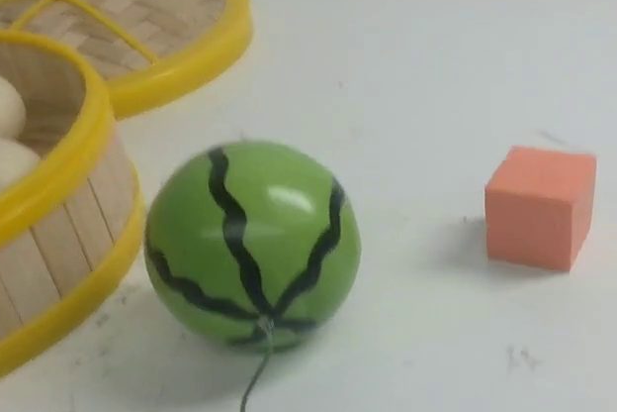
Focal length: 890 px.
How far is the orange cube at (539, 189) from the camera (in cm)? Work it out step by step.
Real span ~ 4.6 cm
Edge pixels: (530, 265), (545, 149)
Apparent span = sqrt((545 - 530)**2 + (265 - 149)**2) = 117 px
Distance = focal length * real span / apparent span = 890 * 4.6 / 117 = 35.0 cm
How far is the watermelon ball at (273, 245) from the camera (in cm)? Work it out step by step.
Real span ~ 7.1 cm
Edge pixels: (145, 245), (360, 245)
Apparent span = 360 - 145 = 215 px
Distance = focal length * real span / apparent span = 890 * 7.1 / 215 = 29.4 cm
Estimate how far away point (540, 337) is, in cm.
31.7
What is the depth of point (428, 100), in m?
0.468
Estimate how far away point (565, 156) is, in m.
0.347
